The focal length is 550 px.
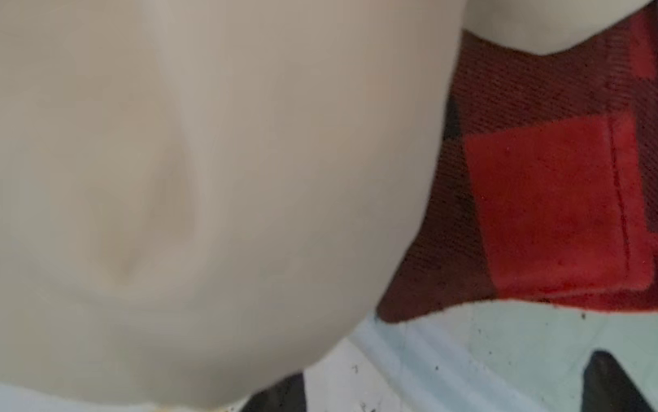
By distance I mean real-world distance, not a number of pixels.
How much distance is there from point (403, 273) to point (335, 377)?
0.05m

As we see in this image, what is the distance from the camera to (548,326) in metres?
0.15

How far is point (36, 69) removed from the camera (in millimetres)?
85

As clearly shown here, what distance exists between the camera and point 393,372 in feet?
0.51

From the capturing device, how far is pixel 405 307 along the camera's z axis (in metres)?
0.12

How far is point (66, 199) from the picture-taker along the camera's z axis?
7.8 cm

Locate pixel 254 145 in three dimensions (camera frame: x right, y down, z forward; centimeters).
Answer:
(-0.7, -0.6, 5.4)

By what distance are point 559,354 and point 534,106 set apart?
82mm

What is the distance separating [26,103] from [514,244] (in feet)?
0.28

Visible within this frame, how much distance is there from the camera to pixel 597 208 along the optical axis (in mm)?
104

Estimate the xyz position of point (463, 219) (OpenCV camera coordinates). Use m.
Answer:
(0.028, 0.003, 0.112)

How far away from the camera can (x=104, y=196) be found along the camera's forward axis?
74 mm

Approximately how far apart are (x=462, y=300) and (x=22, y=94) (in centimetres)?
8.4

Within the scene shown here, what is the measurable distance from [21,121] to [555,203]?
8.9 cm

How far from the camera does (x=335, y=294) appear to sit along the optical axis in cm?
6.9

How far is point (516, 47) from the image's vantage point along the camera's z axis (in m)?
0.10

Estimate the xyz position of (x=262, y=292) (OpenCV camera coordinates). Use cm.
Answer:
(-0.6, 0.8, 6.6)

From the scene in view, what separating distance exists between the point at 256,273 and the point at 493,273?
0.07 metres
